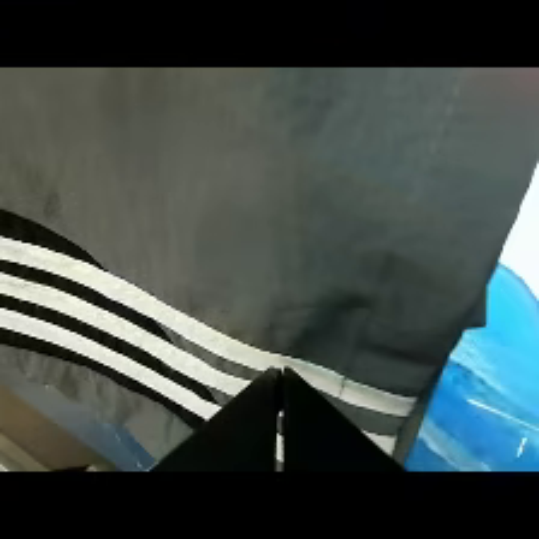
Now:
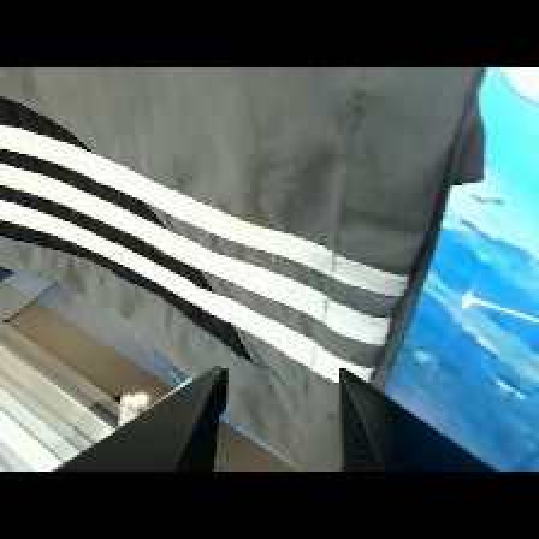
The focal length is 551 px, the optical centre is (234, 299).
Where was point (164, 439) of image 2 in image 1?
on the gripper
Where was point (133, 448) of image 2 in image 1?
on the gripper
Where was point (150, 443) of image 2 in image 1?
on the gripper
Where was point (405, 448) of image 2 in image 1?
on the gripper
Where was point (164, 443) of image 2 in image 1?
on the gripper
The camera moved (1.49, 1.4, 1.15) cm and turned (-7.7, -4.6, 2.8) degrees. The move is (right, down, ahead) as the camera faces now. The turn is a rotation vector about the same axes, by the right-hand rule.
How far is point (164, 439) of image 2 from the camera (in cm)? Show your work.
In image 1: it moves with the camera, so can't triangulate
Estimated depth ≈ 11.6 cm
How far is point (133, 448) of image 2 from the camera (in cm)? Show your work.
In image 1: it moves with the camera, so can't triangulate
Estimated depth ≈ 11.1 cm
